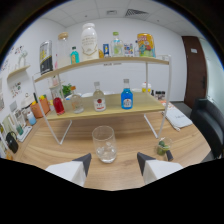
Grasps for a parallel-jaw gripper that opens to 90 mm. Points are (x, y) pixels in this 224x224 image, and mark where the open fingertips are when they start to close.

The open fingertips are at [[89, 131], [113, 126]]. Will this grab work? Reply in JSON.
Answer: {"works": false, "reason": "misses"}

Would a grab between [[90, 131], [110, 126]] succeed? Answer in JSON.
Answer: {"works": false, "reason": "misses"}

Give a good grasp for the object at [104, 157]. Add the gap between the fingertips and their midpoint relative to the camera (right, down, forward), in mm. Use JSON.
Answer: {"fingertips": [[90, 143], [117, 137]], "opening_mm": 85, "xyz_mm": [-23, 82, 249]}

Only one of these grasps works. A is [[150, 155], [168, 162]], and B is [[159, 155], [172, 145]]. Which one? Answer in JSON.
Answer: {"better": "B", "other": "finger_hits_object"}

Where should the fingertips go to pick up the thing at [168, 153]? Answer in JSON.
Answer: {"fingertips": [[157, 155], [172, 146]]}

